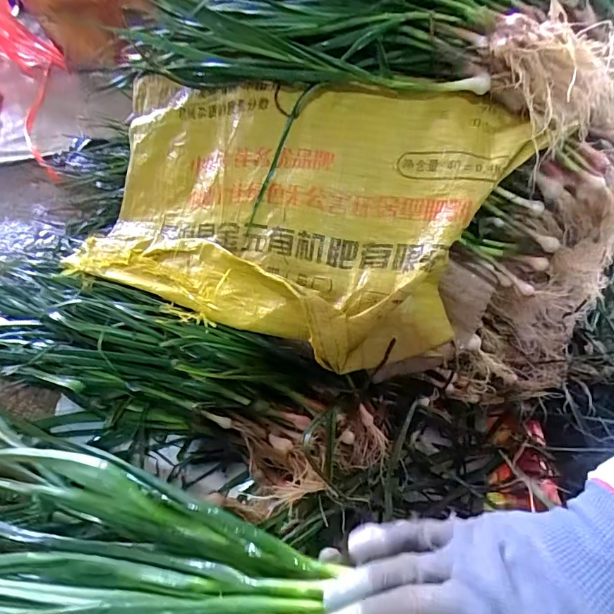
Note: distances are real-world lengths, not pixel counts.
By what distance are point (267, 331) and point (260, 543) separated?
0.667 feet

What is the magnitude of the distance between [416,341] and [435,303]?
5.1cm

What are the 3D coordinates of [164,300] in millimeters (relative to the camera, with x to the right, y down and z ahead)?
(-153, -7, 472)

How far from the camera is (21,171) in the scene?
75.5 cm

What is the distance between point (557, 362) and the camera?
516 mm

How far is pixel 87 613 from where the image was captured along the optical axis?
0.256 m

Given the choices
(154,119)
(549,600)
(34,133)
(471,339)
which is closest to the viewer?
(549,600)

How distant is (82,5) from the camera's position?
0.896 m

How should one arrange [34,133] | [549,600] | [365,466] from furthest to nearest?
[34,133] > [365,466] > [549,600]

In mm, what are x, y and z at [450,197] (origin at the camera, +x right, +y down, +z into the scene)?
(132, -101, 405)

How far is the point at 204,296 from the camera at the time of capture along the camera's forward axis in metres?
0.464

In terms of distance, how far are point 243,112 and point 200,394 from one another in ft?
1.017

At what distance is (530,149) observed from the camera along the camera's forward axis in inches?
15.66

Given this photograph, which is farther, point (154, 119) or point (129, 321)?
point (154, 119)

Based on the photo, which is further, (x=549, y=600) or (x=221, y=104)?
(x=221, y=104)

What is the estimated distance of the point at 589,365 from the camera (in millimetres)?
520

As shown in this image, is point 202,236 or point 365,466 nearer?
point 365,466

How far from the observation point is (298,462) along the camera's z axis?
0.431 meters

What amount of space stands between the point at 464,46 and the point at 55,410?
0.581 m

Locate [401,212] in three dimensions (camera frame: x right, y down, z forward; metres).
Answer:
(0.092, -0.093, 0.431)

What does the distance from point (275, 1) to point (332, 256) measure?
29.5 cm

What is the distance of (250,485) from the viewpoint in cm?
46.6

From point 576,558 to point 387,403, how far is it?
27.2 cm
